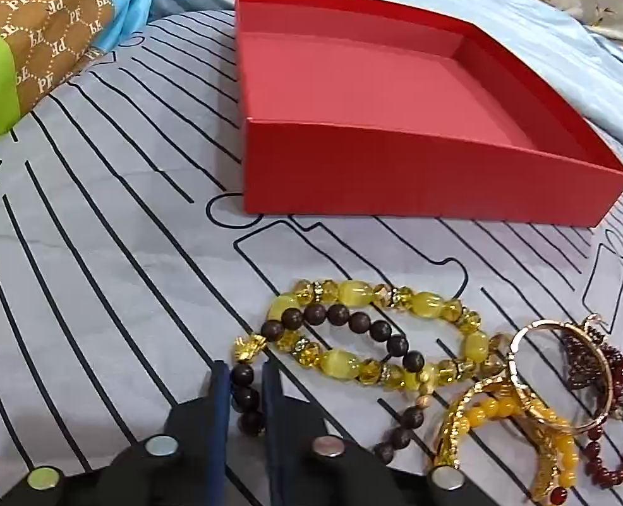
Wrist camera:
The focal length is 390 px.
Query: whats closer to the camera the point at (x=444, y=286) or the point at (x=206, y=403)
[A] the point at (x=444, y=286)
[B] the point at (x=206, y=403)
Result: B
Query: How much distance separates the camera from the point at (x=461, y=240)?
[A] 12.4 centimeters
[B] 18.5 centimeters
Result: B
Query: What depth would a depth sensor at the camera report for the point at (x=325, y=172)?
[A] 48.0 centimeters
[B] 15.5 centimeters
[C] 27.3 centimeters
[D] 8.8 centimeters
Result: B
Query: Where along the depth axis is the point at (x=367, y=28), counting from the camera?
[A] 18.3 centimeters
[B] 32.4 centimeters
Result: B
